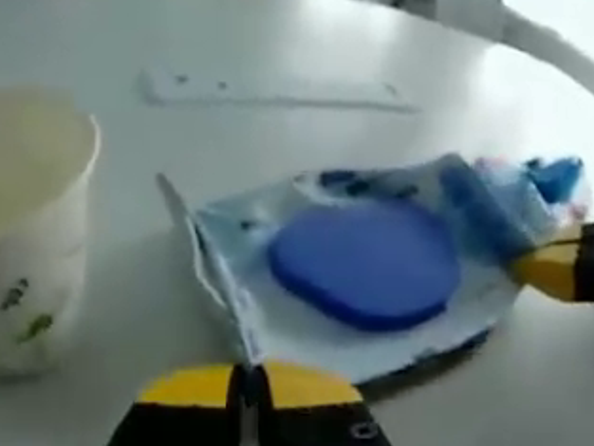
How far back from the lens is the blue-pad packet at [371, 264]? Answer: Its depth is about 0.183 meters.
Can you estimate how far the blue-pad packet at [371, 264] is from the spot at pixel [205, 200]? Answer: Straight line: 0.089 meters.
For this image, determine the depth of the spot at pixel [467, 84]. Answer: Looks like 0.561 meters.
What's the distance from my viewpoint to the spot at pixel [541, 350]? Answer: Maybe 0.190 meters.
So how far is the spot at pixel [467, 84] from the spot at pixel [549, 192]? Answer: Just about 0.331 meters.
